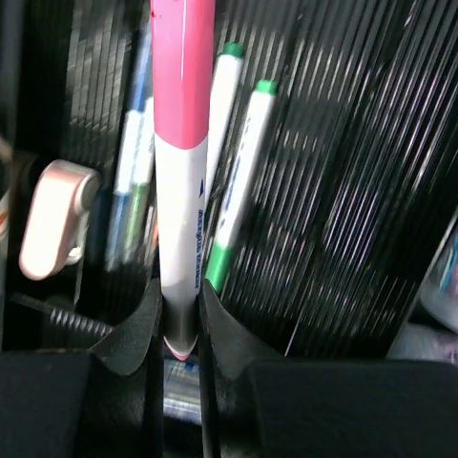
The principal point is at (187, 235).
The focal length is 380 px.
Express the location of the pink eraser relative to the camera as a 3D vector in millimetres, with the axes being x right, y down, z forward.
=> (-75, -3, 214)
